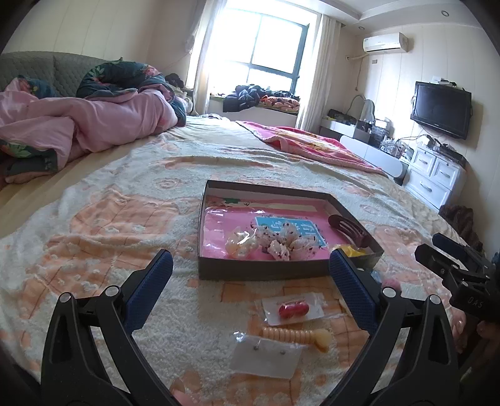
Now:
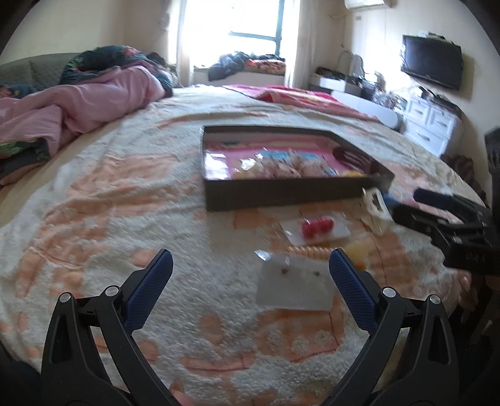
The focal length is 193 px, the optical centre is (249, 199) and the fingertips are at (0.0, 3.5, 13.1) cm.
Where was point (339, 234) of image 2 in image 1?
[313, 317]
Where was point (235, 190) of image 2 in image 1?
[225, 267]
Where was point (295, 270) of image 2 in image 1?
[265, 349]
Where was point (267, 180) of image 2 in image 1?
[255, 261]
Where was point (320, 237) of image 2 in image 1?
[295, 319]
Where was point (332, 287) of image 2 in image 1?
[295, 361]
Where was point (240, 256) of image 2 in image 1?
[222, 327]
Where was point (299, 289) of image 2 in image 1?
[267, 361]
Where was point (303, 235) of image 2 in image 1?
[279, 316]
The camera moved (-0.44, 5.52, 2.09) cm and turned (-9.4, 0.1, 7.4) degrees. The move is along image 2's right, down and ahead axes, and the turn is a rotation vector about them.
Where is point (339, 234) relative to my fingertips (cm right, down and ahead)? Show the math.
Same point in image 1: (313, 317)
Lens distortion: too large to triangulate
Depth by eye ≈ 17.7 cm
Right of the camera ≈ 9.1 cm
Down from the camera ≈ 3.5 cm
From the fingertips = (right, down, depth) − fingertips = (9.1, 3.5, 17.7) − (0.0, 3.5, 13.1) = (9.1, 0.0, 4.6) cm
Would the fingertips close on that exact spot? no
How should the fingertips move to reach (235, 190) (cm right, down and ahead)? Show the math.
Same point in image 1: (225, 267)
Lens distortion: too large to triangulate
Depth by eye ≈ 20.0 cm
Right of the camera = (x − centre x) × depth ÷ focal length = (235 − 249) × 20.0 ÷ 193 = -1.5 cm
Down from the camera = (y − centre y) × depth ÷ focal length = (190 − 199) × 20.0 ÷ 193 = -0.9 cm
From the fingertips = (right, down, depth) − fingertips = (-1.5, -0.9, 20.0) − (0.0, 3.5, 13.1) = (-1.5, -4.4, 6.9) cm
Would the fingertips close on that exact spot? no
